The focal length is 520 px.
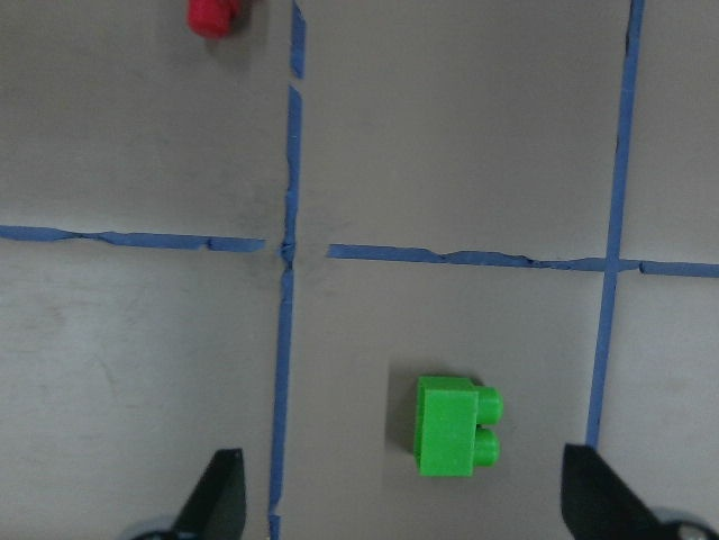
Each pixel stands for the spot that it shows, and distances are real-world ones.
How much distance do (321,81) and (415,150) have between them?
0.081 metres

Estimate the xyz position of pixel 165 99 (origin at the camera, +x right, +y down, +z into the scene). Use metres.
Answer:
(-0.136, -0.118, 0.362)

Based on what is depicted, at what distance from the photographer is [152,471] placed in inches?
15.39

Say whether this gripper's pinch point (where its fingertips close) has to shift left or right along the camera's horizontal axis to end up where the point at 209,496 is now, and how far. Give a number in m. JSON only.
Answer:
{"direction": "left", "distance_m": 0.047}

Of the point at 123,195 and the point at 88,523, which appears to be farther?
the point at 88,523

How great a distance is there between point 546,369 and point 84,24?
16.16 inches

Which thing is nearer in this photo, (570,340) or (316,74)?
(316,74)

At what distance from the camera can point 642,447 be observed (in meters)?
0.404

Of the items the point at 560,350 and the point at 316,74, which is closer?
the point at 316,74

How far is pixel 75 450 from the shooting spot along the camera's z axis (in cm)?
38.7

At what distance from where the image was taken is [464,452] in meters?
0.363

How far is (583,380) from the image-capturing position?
396 mm

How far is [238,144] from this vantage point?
0.368 metres

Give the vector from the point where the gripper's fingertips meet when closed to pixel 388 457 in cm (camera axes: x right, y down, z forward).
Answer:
(0.8, 8.4, 23.7)

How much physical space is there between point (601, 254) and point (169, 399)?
1.105 feet

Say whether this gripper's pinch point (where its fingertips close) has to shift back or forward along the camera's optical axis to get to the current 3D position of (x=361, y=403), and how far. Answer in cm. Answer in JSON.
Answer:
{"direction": "forward", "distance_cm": 23.1}

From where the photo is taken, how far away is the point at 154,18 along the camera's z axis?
35.6 centimetres

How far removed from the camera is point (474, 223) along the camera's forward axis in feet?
1.246

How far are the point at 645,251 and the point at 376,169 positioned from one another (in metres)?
0.209

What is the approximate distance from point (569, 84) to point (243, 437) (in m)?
0.349

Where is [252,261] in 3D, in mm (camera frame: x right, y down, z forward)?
(-79, -6, 377)

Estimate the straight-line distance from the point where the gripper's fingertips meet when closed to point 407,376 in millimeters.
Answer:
232

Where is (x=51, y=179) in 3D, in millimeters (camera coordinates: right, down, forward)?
(-218, -63, 365)

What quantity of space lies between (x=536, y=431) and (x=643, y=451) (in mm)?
87

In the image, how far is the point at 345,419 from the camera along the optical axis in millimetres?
392
